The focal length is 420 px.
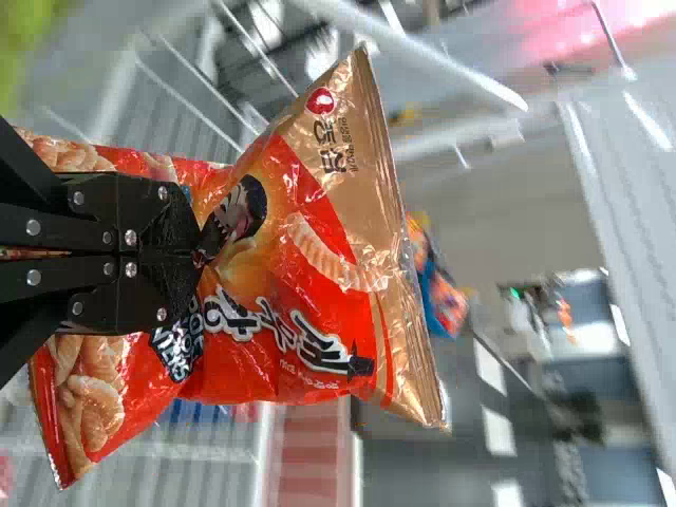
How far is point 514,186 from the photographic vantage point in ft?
5.19

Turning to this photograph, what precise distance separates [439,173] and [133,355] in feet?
5.66

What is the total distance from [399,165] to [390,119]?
0.35 metres

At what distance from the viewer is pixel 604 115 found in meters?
0.40

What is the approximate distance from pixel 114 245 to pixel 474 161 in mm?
1720

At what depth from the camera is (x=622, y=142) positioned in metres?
0.38

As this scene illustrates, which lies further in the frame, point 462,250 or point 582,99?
point 462,250

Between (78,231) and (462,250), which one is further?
(462,250)

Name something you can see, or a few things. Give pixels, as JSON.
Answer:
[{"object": "red bag", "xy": [306, 202]}]

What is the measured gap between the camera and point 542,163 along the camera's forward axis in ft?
5.06

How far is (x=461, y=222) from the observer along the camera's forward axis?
1.67m

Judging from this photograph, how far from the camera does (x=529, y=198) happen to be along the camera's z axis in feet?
5.06

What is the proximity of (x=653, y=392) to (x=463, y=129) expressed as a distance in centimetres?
31.2

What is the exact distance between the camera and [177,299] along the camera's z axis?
0.14 m

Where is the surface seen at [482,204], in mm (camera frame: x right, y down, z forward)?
(549, -184, 1637)

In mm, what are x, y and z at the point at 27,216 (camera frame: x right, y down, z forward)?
(-73, -8, 95)

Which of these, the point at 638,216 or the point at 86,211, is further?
the point at 638,216

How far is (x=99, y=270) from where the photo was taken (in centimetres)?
11.4
